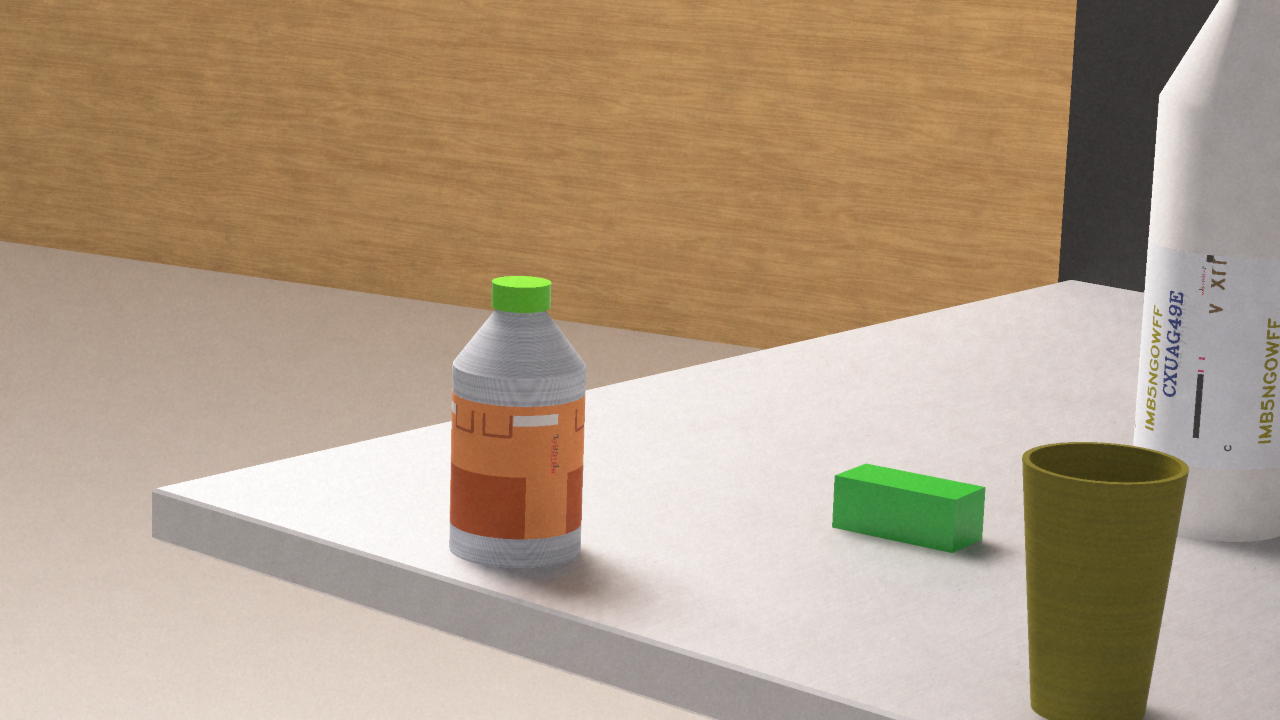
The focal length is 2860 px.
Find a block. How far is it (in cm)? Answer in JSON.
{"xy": [908, 507], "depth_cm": 150.6}
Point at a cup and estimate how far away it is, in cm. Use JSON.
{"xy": [1097, 573], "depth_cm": 121.8}
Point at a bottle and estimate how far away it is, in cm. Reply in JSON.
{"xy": [517, 435], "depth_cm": 142.8}
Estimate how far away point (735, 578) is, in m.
1.44
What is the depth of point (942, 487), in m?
1.51
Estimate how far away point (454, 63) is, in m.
5.86
